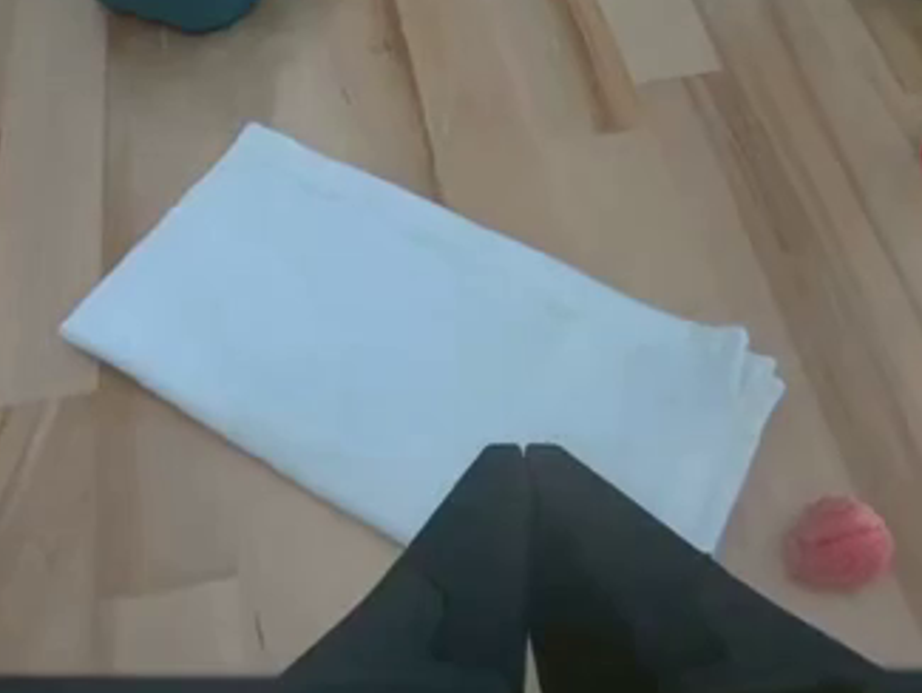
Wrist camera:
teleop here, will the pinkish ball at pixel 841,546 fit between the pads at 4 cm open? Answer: yes
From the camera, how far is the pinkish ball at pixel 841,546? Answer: around 27.3 cm
